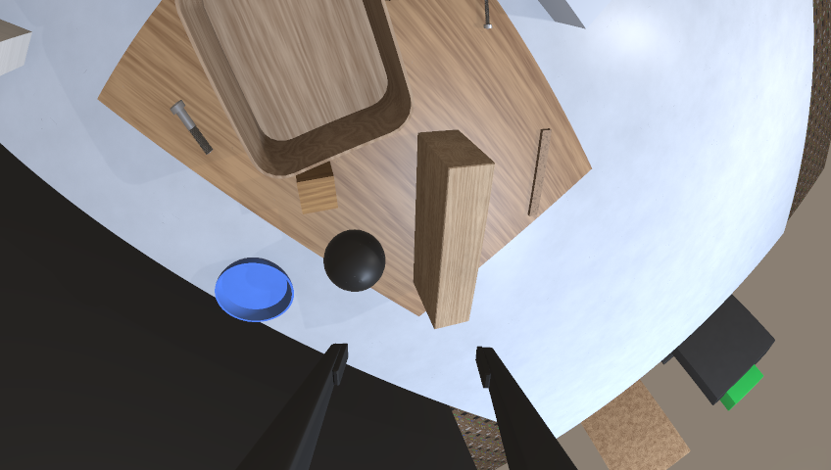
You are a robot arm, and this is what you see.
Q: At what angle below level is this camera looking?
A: ~50 deg
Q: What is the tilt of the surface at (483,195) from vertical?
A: ~90 deg
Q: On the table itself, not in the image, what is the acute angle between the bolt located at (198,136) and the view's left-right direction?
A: ~68 deg
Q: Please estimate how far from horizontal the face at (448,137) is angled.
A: ~90 deg
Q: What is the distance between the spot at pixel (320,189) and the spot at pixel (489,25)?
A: ~20.2cm
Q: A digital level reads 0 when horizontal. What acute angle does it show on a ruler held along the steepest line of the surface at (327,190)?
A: ~0 deg
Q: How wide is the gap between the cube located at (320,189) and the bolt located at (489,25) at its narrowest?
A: ~18.1cm
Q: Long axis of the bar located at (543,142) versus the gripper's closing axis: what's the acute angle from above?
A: ~87 deg
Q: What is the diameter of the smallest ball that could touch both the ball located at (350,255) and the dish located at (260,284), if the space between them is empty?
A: ~4.3cm
